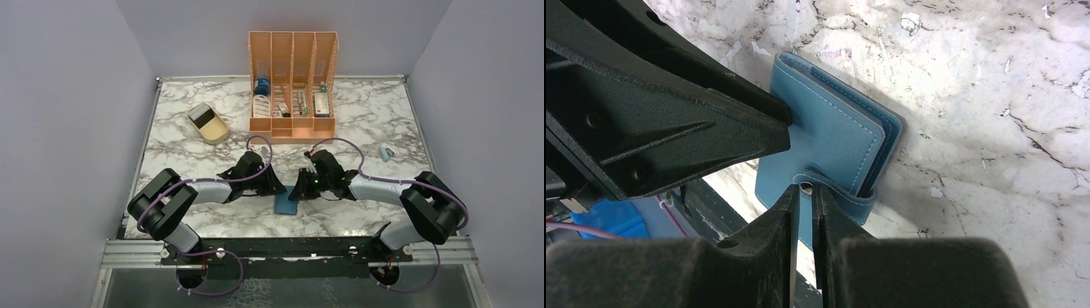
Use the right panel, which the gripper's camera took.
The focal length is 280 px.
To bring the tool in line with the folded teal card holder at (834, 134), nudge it right.
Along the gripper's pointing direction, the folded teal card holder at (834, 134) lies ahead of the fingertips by 0.4 in.
